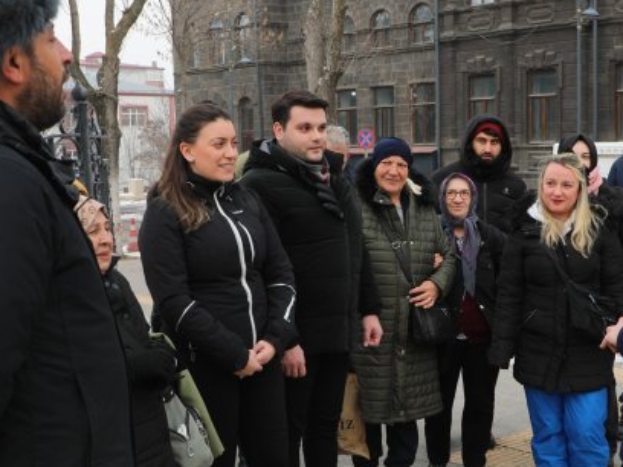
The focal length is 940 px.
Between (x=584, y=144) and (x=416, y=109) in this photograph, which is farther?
(x=416, y=109)

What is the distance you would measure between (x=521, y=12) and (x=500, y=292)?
976 inches

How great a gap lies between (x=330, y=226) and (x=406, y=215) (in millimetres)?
831

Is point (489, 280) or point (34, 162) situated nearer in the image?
point (34, 162)

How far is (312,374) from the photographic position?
4222 mm

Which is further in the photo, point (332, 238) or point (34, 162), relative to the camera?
point (332, 238)

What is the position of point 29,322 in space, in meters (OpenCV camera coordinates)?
(-0.53, 0.17, 1.82)

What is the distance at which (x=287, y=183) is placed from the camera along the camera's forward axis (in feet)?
13.5

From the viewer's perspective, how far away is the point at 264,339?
12.1 ft

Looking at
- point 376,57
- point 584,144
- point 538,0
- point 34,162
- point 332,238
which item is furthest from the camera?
point 376,57

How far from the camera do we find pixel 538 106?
27.9 metres

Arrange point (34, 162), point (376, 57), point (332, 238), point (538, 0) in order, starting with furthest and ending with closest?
point (376, 57) → point (538, 0) → point (332, 238) → point (34, 162)

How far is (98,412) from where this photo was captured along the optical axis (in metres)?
1.97

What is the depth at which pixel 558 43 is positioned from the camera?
2707 cm

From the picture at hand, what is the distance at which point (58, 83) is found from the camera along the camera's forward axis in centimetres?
205

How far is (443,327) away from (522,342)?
0.41 m

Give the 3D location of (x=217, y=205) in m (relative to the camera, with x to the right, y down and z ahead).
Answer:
(-0.36, -0.11, 3.68)

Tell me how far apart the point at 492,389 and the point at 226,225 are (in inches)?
87.8

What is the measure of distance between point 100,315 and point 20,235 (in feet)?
0.93

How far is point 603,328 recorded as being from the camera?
4447 millimetres

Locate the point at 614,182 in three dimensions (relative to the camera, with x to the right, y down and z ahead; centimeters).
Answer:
(199, -34, 601)

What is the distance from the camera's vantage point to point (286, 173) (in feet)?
13.6

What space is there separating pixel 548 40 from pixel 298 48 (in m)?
11.5
